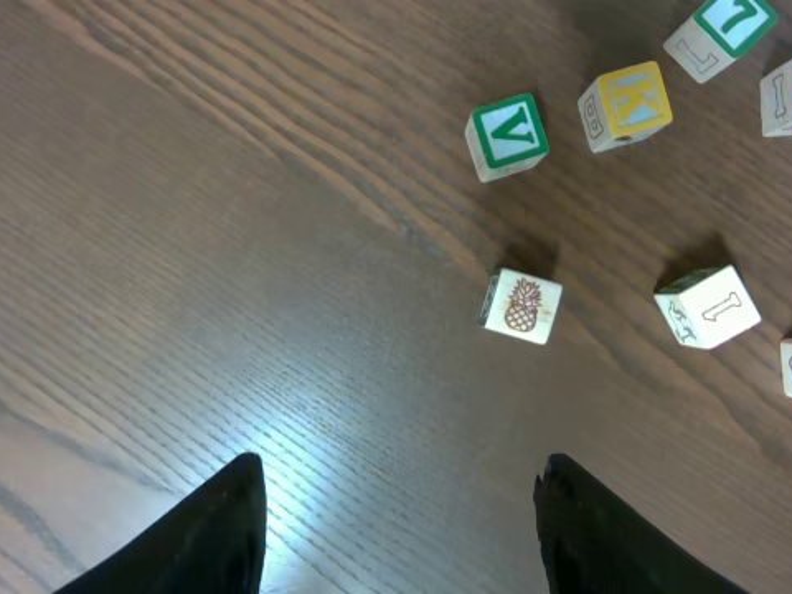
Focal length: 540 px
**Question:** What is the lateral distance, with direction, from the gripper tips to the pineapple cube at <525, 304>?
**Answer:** 61mm right

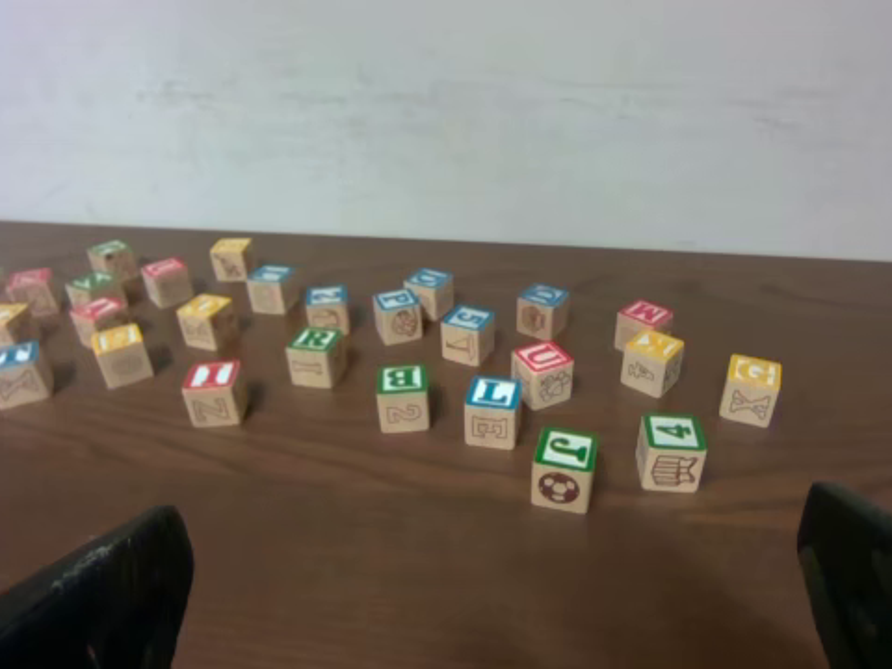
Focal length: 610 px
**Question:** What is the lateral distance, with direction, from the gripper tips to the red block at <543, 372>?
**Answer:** 39mm right

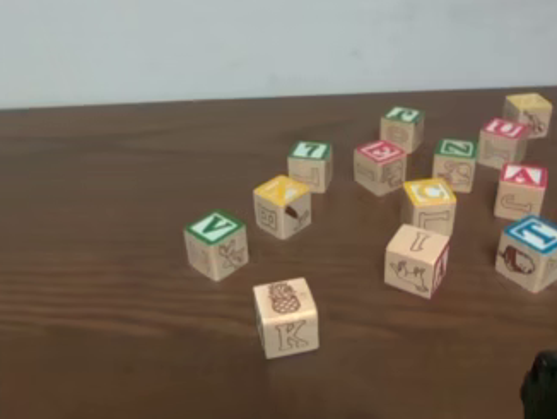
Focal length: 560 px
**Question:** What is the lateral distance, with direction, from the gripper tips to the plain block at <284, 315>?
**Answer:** 18mm right

